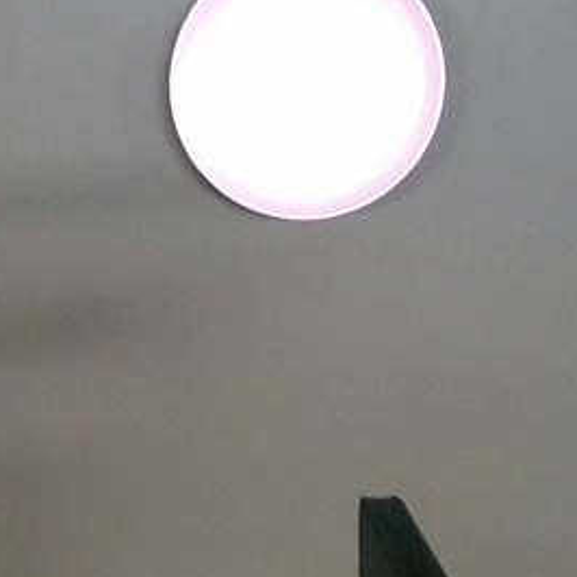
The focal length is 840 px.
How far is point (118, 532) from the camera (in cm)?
70.3
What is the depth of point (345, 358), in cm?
66.6
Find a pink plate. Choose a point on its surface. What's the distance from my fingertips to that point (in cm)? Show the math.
Where the fingertips would meet: pixel (112, 512), depth ≈ 16.4 cm
Pink plate: pixel (304, 83), depth ≈ 61.9 cm
Forward = object depth - fingertip depth = 61.9 - 16.4 = 45.5 cm
Right of the fingertips ≈ 11.1 cm
Down from the fingertips ≈ -15.1 cm
Total distance = √(forward² + right² + down²) = √(45.5² + 11.1² + (-15.1)²) = 49.2 cm
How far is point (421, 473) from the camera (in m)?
0.681
